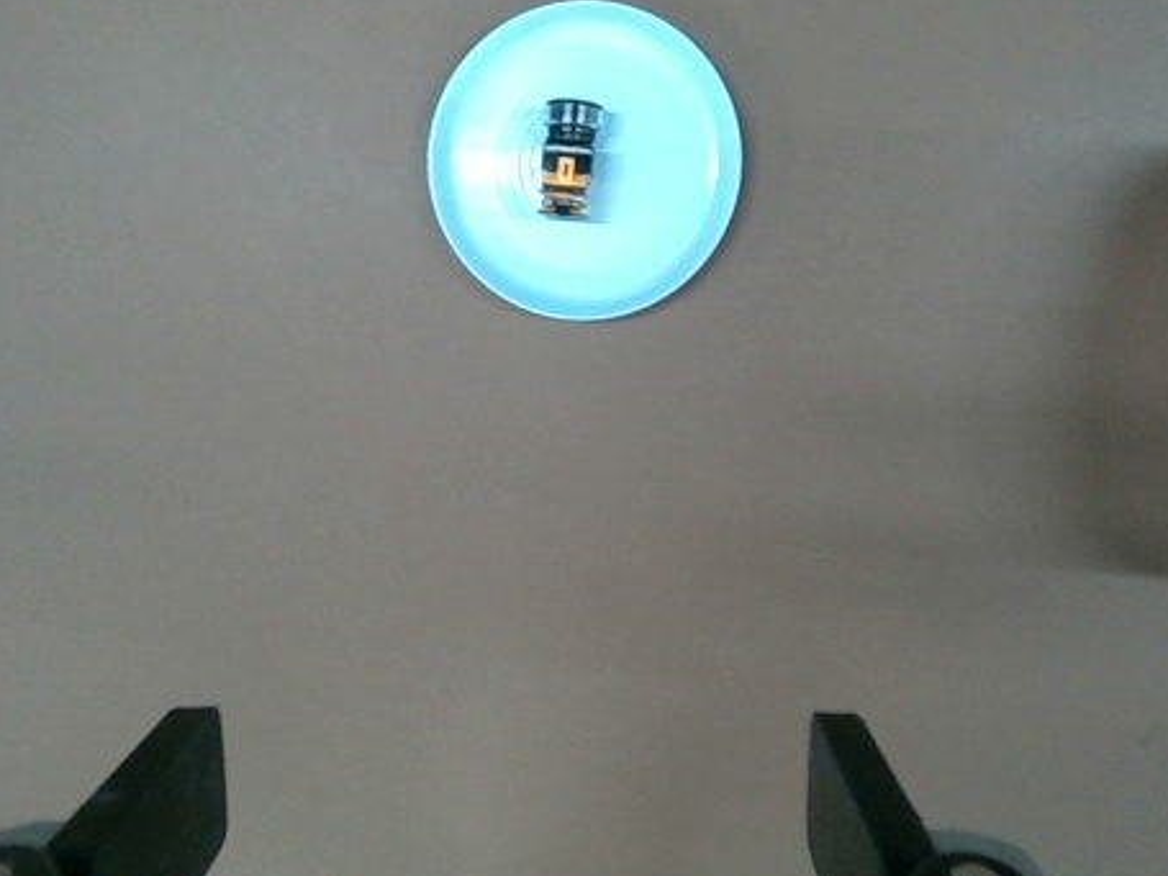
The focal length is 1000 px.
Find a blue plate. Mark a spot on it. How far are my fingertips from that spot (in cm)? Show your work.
Where the fingertips would meet: pixel (515, 767), depth ~ 16.4 cm
Blue plate: pixel (663, 193), depth ~ 59.5 cm
Forward = object depth - fingertip depth = 59.5 - 16.4 = 43.1 cm
Right of the fingertips ~ 6.2 cm
Down from the fingertips ~ -18.0 cm
Straight-line distance = sqrt(forward**2 + right**2 + down**2) = sqrt(43.1**2 + 6.2**2 + (-18.0)**2) = 47.1 cm
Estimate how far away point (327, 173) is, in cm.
61.9
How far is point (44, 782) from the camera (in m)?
0.694
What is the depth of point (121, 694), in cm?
68.0
